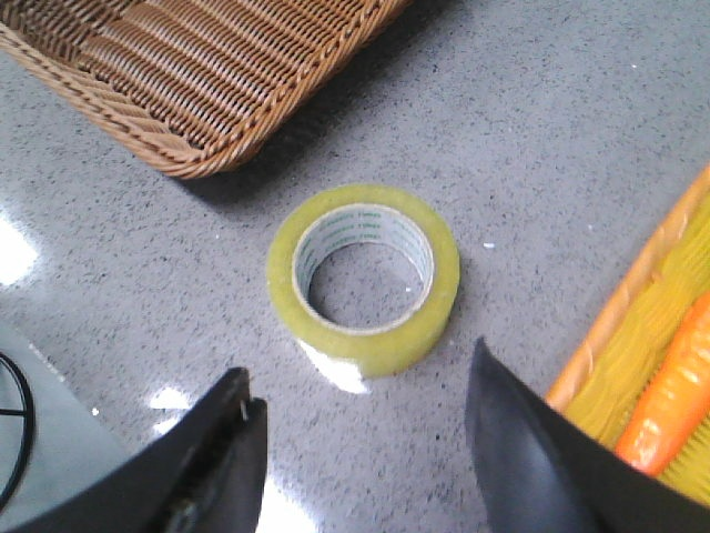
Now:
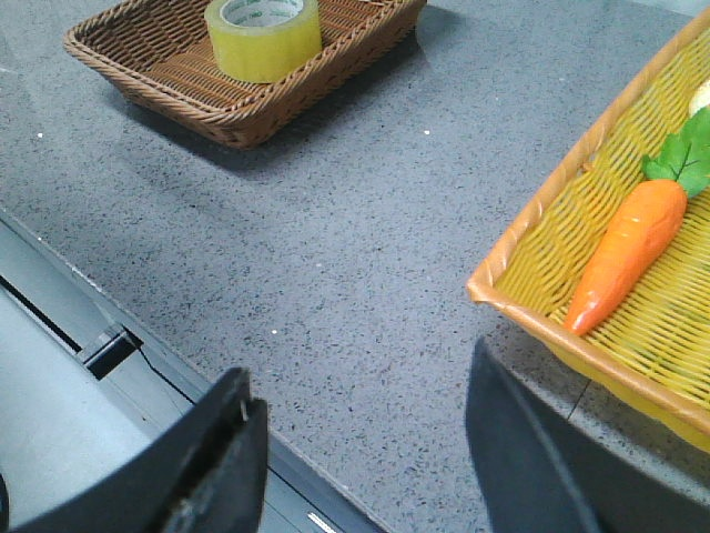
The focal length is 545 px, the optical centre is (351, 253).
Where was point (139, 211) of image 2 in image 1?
[100, 264]
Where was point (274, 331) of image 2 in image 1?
hidden
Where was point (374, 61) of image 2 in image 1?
[389, 25]
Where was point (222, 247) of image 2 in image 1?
[200, 324]
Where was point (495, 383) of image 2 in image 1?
on the gripper
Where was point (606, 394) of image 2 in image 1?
out of view
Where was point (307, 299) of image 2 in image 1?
[300, 409]
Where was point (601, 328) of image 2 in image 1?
hidden
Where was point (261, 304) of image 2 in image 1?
hidden
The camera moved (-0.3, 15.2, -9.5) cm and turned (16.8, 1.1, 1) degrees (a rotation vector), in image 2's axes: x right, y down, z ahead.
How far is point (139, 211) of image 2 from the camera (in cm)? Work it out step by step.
In image 1: (100, 264)
Lens distortion: small
With the camera's turn undone = (100, 264) rotated by (-16.8, -1.1, -1) degrees = (75, 435)
Parallax in y = 435 - 211 = 224 px
Pixels from centre = 435 - 253 = 182 px
Depth = (focal length · move down - pixels from centre · move ahead) / parallax = (545 · 15.2 - 182 · (-9.5)) / 224 = (8284 - (-1729)) / 224 = 10013 / 224 = 44.7 cm
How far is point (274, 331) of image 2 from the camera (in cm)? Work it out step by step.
In image 1: hidden, so can't triangulate
Depth by eye ≈ 36.4 cm
